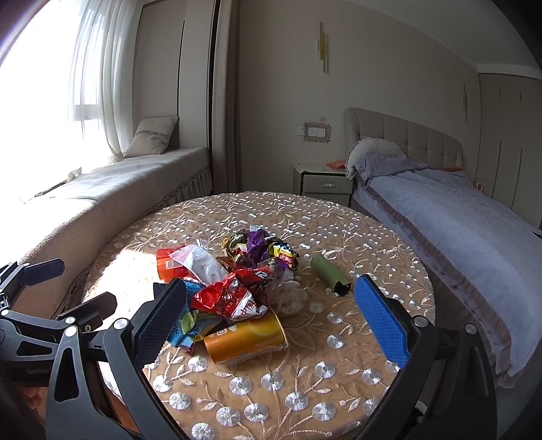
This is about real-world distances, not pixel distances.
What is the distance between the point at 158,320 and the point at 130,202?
60.7cm

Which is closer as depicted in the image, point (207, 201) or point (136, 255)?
point (136, 255)

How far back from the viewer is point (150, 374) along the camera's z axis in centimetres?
17.0

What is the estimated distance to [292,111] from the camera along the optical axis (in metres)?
1.77

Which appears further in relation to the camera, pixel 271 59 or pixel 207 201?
pixel 271 59

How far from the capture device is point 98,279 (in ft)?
0.99

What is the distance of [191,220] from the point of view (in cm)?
56.2

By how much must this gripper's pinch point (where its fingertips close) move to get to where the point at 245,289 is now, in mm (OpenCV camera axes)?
(-28, 36, 85)

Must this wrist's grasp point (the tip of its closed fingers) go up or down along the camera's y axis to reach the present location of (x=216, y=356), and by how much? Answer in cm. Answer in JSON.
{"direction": "down", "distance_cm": 11.0}

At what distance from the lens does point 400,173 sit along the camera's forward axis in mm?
1467

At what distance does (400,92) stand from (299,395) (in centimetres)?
262.5

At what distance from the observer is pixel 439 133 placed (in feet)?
5.80

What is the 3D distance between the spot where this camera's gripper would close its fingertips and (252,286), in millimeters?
102

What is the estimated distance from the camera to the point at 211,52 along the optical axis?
1162 mm

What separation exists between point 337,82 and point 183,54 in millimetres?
1446

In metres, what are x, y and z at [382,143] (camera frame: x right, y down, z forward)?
(1.048, -0.731, 1.636)

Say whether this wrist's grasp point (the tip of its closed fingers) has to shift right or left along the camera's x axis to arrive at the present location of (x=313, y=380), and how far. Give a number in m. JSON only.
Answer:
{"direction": "right", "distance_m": 0.049}

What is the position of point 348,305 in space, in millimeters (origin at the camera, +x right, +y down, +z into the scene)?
(124, 131, 293)

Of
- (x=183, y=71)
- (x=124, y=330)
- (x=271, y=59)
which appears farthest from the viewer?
(x=271, y=59)

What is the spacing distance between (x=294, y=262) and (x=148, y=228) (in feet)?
1.40

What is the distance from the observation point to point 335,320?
0.27 meters

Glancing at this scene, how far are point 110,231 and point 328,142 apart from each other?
77.40 inches

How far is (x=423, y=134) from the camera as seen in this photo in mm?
1775

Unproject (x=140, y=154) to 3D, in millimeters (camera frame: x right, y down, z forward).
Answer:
(-944, -491, 1246)

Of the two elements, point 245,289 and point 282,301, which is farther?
point 282,301

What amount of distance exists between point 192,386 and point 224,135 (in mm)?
1516

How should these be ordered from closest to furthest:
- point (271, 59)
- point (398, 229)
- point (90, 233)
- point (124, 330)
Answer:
1. point (124, 330)
2. point (90, 233)
3. point (398, 229)
4. point (271, 59)
